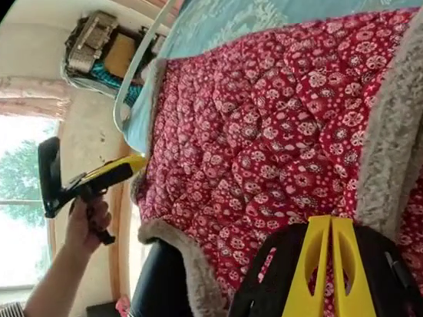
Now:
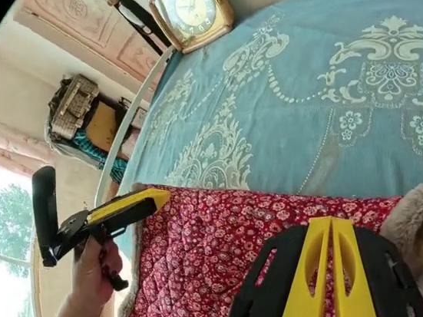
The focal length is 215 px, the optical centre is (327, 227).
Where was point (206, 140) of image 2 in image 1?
[238, 23]
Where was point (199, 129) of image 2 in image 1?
[231, 18]
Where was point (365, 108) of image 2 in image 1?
out of view
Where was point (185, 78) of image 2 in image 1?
out of view
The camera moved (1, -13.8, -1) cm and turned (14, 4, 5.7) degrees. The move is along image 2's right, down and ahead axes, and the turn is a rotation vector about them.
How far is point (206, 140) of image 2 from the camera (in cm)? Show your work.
Same point in image 1: (238, 23)
Lens distortion: too large to triangulate
Estimated depth ~ 41.0 cm
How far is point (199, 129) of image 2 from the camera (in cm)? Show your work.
Same point in image 1: (231, 18)
Lens distortion: too large to triangulate
Estimated depth ~ 43.3 cm
